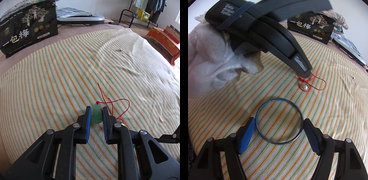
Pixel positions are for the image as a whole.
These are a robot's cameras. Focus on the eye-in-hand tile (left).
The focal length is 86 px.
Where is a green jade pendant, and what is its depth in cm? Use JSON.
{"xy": [96, 115], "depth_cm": 11.6}
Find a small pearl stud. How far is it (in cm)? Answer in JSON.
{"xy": [120, 48], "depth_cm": 22.5}
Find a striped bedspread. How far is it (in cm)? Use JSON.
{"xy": [54, 83], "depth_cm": 14.4}
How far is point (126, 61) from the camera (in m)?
0.199
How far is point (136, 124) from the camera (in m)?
0.126
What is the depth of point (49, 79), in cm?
14.6
